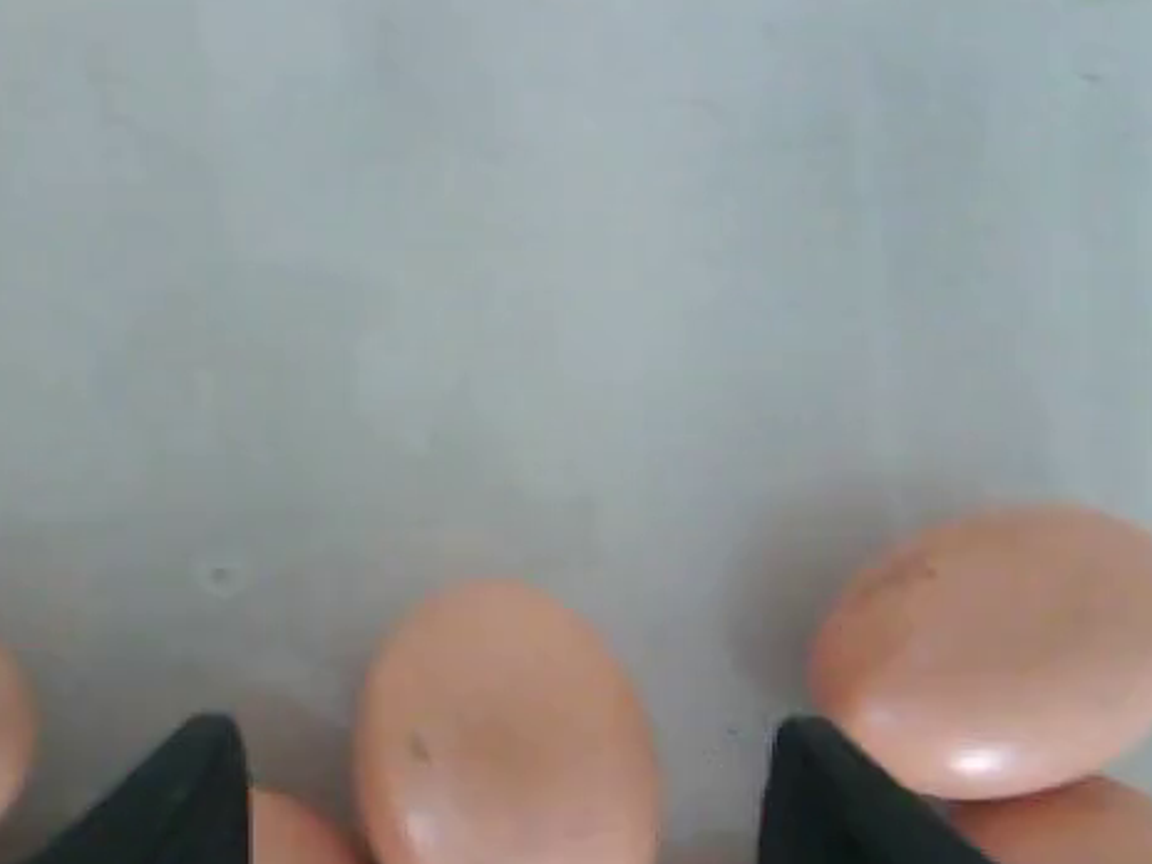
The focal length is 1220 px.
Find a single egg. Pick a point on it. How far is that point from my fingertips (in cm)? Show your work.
Where the fingertips would meet: pixel (514, 802), depth ≈ 12.0 cm
Single egg: pixel (512, 803), depth ≈ 16.1 cm
Forward = object depth − fingertip depth = 16.1 − 12.0 = 4.1 cm
Right of the fingertips ≈ 0.0 cm
Down from the fingertips ≈ 1.1 cm
Distance = √(forward² + right² + down²) = √(4.1² + 0.0² + 1.1²) = 4.2 cm
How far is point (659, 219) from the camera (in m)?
0.205
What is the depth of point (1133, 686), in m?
0.178
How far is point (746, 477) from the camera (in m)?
0.212
